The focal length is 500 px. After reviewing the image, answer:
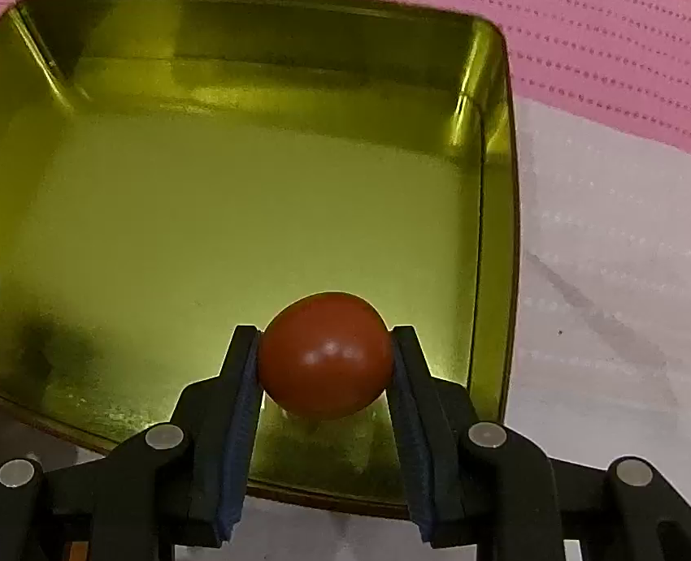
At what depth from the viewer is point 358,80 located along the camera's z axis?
0.694ft

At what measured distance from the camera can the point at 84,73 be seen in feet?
0.719

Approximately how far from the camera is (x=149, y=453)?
0.076 m

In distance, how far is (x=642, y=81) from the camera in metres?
0.221

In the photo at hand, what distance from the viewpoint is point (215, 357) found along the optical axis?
0.173m

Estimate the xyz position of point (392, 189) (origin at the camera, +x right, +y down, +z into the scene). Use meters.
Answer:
(0.019, -0.036, 0.197)

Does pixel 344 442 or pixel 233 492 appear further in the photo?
pixel 344 442

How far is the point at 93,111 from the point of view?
21.0 cm

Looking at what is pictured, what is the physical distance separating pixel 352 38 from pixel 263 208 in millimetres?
80

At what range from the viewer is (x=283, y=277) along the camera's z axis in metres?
0.184

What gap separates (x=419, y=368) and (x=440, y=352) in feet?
0.245

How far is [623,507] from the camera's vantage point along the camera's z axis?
0.208 feet

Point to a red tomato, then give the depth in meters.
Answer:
(327, 355), 0.103 meters

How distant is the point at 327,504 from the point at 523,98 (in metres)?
0.191

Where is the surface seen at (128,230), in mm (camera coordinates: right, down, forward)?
(-88, -19, 189)

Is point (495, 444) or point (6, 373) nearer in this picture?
point (495, 444)

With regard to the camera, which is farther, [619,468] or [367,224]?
[367,224]

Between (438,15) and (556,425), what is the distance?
0.159 m
